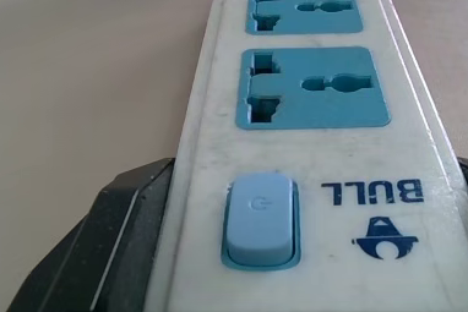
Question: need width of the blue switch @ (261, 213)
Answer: Around 1.1 cm

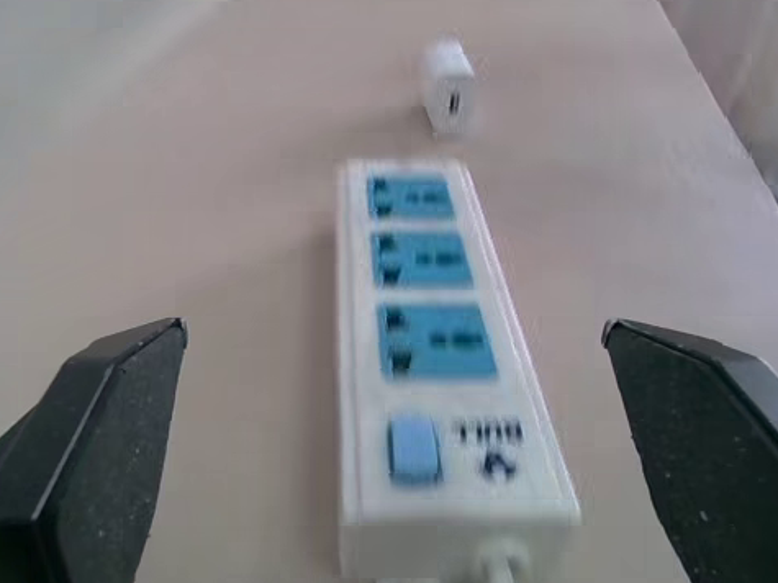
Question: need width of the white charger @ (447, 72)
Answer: Around 2.8 cm

